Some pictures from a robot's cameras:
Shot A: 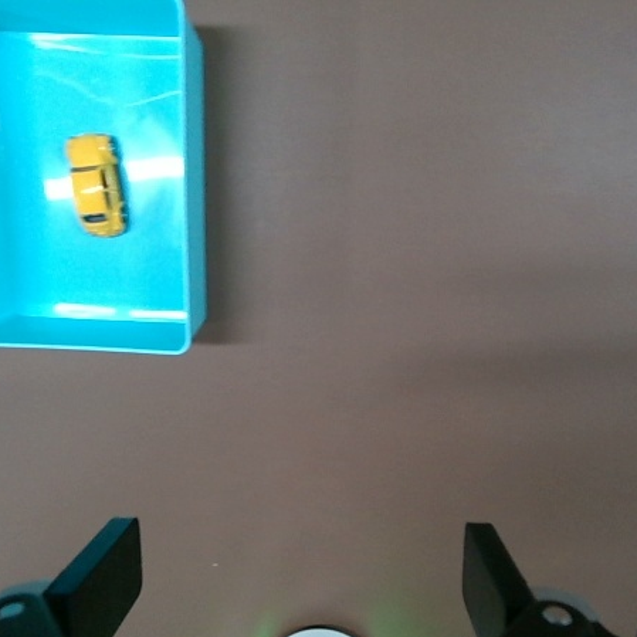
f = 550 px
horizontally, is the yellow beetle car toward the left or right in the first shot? left
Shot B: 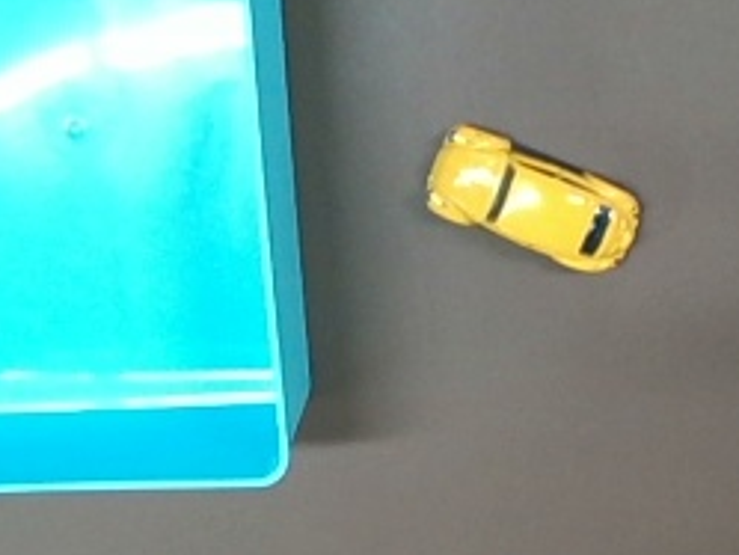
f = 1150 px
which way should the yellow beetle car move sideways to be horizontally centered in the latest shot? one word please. left
